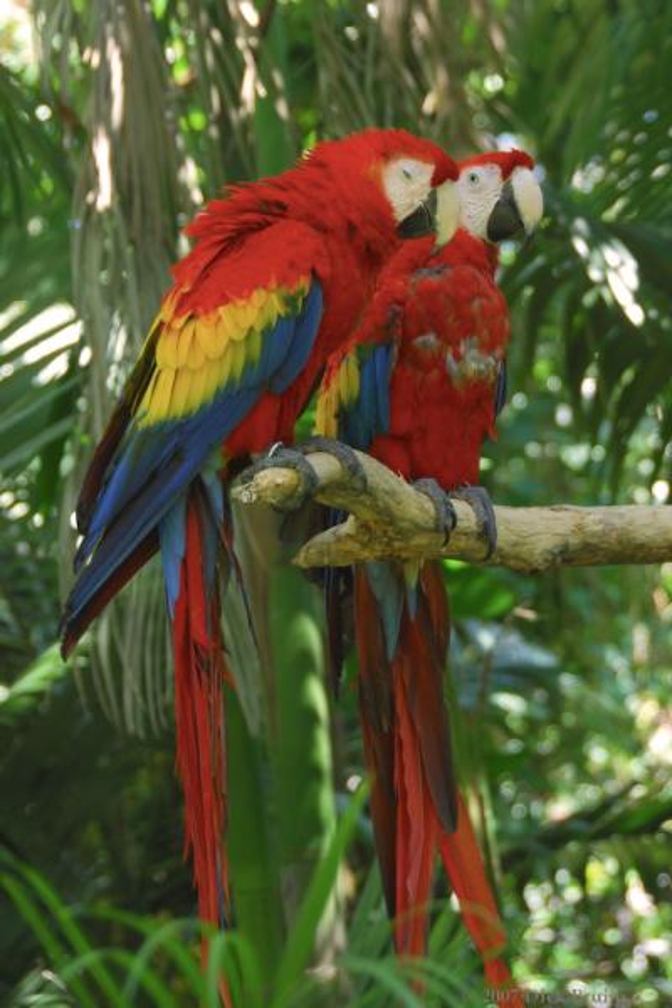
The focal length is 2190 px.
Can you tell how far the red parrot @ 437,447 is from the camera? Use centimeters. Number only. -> 217.8
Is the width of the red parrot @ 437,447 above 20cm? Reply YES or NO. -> NO
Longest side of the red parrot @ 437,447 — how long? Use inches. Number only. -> 30.7
